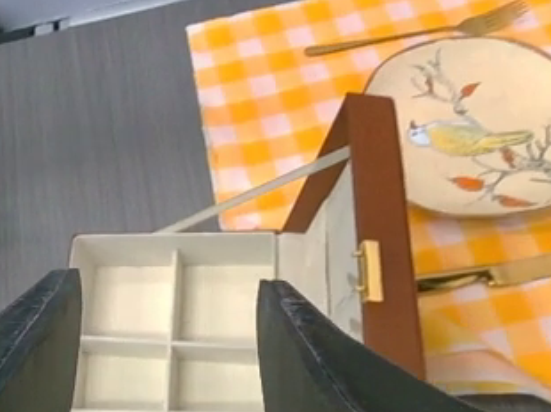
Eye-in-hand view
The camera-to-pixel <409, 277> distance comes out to 0.35 meters.
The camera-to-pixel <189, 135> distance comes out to 0.67 meters.
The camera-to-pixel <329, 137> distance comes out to 0.45 meters.
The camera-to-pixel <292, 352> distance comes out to 0.10 meters.
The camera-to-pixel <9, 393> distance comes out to 0.08 meters.
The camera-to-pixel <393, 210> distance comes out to 0.37 meters.
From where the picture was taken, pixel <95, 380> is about 0.55 meters away.
